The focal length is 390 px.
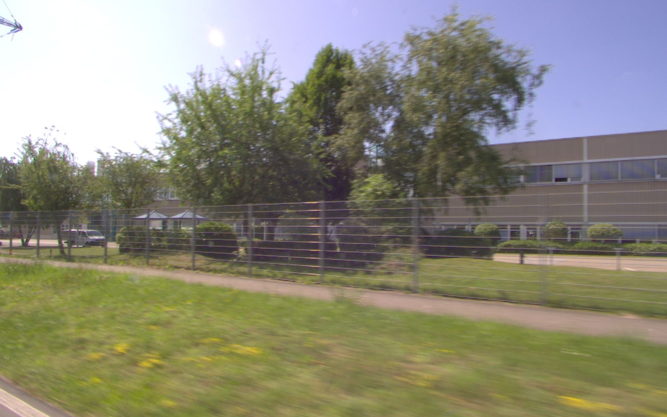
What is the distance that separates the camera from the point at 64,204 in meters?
19.4

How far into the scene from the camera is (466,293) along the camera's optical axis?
829 centimetres

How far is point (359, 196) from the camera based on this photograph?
13.9 meters

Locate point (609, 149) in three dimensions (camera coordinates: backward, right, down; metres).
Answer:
(-34.36, 24.20, -4.96)

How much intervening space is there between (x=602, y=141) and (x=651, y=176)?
4646 millimetres

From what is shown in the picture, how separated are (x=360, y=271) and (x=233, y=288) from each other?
13.7 feet

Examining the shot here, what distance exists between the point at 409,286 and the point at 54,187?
1884 cm

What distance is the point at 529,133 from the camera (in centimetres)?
1271

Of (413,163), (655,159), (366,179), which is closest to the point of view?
(413,163)

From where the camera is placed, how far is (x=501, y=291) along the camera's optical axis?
7.79 m

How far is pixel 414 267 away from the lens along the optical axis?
10.6m

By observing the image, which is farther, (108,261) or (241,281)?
(108,261)

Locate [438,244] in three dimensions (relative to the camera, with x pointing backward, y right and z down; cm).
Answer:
(-1335, 362, 118)

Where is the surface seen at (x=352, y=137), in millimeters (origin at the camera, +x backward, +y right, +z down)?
(-14992, 721, -2629)

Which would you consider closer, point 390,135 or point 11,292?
point 11,292

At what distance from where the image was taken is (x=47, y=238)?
1714 centimetres

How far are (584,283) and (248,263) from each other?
30.7 feet

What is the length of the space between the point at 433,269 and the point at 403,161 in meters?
5.15

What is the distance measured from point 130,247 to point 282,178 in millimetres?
10048

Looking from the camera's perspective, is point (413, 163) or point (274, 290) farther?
point (413, 163)

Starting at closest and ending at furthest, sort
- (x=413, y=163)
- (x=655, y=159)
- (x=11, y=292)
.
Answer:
1. (x=11, y=292)
2. (x=413, y=163)
3. (x=655, y=159)

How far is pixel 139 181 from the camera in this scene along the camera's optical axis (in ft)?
57.4

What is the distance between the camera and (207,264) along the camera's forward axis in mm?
13026
